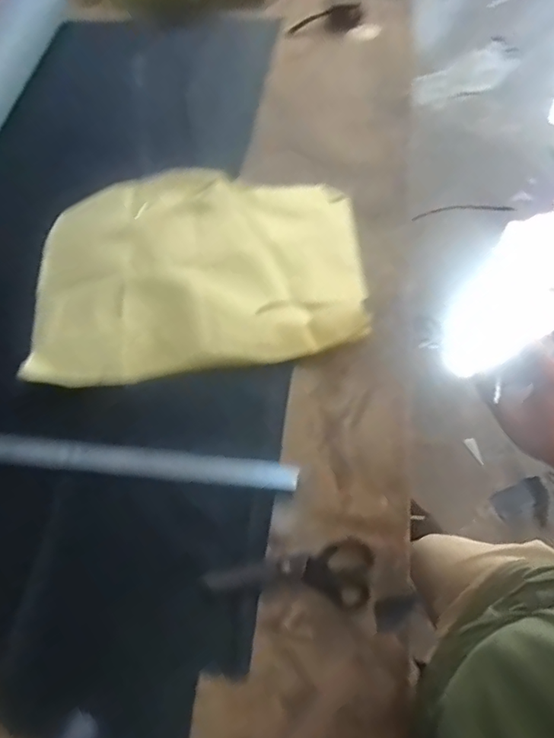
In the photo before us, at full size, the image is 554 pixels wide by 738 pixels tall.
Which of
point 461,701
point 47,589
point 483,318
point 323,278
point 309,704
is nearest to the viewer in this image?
point 461,701

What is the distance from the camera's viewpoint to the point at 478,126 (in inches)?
81.81

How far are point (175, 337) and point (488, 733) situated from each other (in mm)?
565

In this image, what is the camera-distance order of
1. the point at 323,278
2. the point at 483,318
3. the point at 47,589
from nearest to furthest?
the point at 47,589, the point at 323,278, the point at 483,318

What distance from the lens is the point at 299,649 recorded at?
0.56 metres

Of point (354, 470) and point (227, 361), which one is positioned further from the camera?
point (227, 361)

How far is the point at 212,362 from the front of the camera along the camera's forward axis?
0.71 metres

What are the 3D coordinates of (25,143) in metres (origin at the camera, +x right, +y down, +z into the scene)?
(-0.531, -0.477, 1.048)

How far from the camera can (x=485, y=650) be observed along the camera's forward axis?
41.2 cm

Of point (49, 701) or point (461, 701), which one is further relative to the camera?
point (49, 701)

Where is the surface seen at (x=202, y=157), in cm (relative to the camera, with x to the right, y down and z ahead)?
(-14.7, -41.6, 97.4)

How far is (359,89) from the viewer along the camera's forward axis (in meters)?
0.98

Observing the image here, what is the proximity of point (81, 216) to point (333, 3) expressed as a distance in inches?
28.84

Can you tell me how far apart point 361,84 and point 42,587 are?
3.353ft

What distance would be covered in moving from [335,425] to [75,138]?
0.86 meters

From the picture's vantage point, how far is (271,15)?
108.9 cm

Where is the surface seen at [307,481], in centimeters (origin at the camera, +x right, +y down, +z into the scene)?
(3.9, 14.2, 62.6)

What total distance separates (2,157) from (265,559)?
0.97 meters

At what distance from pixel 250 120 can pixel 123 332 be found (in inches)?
20.44

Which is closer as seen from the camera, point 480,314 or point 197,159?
point 197,159

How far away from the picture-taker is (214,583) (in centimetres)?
58.0

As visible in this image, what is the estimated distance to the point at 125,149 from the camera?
103.8cm

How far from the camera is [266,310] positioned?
74.0 cm
